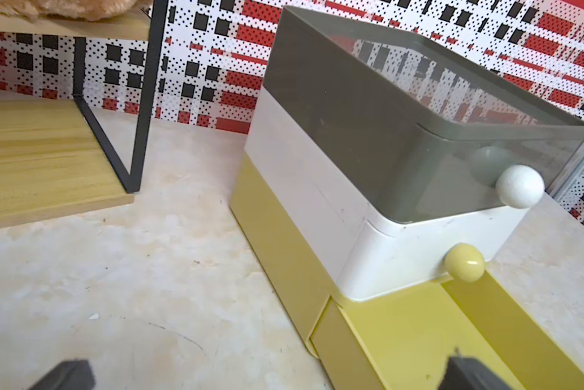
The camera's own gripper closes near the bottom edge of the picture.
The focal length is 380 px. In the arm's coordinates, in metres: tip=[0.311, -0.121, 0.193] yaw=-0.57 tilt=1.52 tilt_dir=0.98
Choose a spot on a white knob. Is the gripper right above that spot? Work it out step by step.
White knob: at (522, 187)
Where the gripper would land: below the image
Offset right in the image ≈ 0.179 m
Offset up in the image ≈ 0.155 m
Image right, in the arm's axes = (cos(yaw), sin(yaw)) = (cos(-0.57), sin(-0.57)) = (0.842, -0.540)
Image up, in the arm's axes = (-sin(yaw), cos(yaw)) = (0.540, 0.842)
Move = offset right × image right + offset up × image up = 0.179 × (0.842, -0.540) + 0.155 × (0.540, 0.842) = (0.234, 0.034) m
New position = tip + move = (0.311, -0.121) + (0.234, 0.034) = (0.545, -0.087) m
Length of the move = √(0.234² + 0.034²) = 0.236 m
Lined up (within 0.02 m)? 0.236 ≥ 0.02, so no
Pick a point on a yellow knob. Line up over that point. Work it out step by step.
Yellow knob: at (465, 264)
Where the gripper would land: below the image
Offset right in the image ≈ 0.181 m
Offset up in the image ≈ 0.160 m
Image right, in the arm's axes = (cos(yaw), sin(yaw)) = (cos(-0.57), sin(-0.57)) = (0.842, -0.540)
Image up, in the arm's axes = (-sin(yaw), cos(yaw)) = (0.540, 0.842)
Move = offset right × image right + offset up × image up = 0.181 × (0.842, -0.540) + 0.160 × (0.540, 0.842) = (0.239, 0.037) m
New position = tip + move = (0.311, -0.121) + (0.239, 0.037) = (0.550, -0.084) m
Length of the move = √(0.239² + 0.037²) = 0.242 m
Already lined up (within 0.02 m)? 0.242 ≥ 0.02, so no
